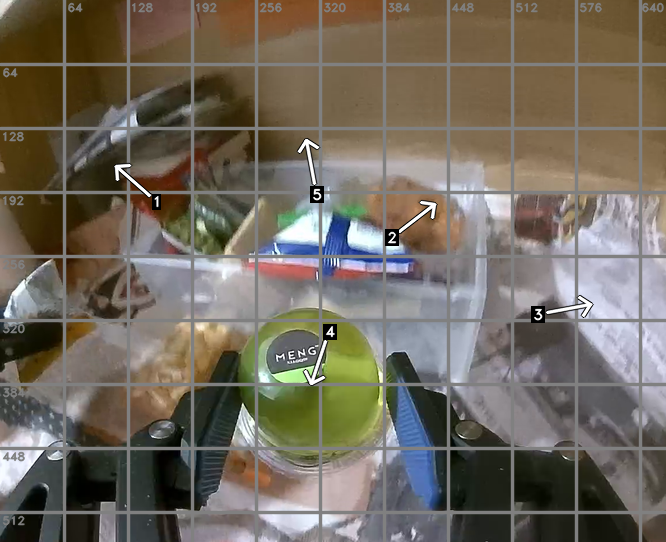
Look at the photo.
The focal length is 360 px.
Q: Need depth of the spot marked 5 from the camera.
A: 0.413 metres
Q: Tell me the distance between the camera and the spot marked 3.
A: 0.228 metres
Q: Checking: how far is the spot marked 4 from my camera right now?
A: 0.089 metres
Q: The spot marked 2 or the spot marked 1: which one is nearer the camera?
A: the spot marked 2
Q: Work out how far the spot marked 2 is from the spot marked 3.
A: 0.155 metres
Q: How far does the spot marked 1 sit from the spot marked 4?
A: 0.472 metres
